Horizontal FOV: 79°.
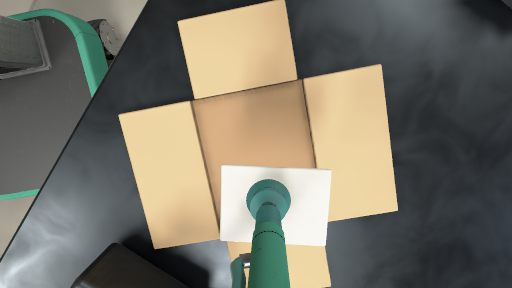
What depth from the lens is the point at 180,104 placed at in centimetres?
32.8

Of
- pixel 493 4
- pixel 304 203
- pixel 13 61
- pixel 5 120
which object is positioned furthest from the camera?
pixel 5 120

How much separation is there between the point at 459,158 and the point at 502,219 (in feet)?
0.292

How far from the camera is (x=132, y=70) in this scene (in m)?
0.333

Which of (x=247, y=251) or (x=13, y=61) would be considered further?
(x=13, y=61)

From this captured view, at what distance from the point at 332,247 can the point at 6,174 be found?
1087 millimetres

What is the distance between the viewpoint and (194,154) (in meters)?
0.337

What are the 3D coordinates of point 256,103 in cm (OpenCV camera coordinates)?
(0.1, -4.3, 33.0)

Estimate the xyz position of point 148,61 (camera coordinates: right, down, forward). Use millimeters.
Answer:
(-114, -88, 330)

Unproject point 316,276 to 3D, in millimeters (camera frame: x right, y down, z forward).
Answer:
(70, 153, 359)

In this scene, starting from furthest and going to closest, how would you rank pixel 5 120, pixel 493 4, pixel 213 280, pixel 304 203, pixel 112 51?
pixel 112 51, pixel 5 120, pixel 213 280, pixel 493 4, pixel 304 203

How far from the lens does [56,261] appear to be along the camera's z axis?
0.379m

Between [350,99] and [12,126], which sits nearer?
[350,99]

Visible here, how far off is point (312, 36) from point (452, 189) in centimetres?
22.8

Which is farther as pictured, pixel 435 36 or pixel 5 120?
pixel 5 120

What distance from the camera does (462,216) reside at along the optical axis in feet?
1.145

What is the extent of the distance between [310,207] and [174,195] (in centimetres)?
17.7

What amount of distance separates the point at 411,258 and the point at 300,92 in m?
0.233

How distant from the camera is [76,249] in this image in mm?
375

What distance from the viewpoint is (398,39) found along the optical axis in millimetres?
317

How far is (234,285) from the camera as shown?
0.430 ft

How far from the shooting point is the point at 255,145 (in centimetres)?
33.9

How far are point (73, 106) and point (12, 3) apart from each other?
0.568m
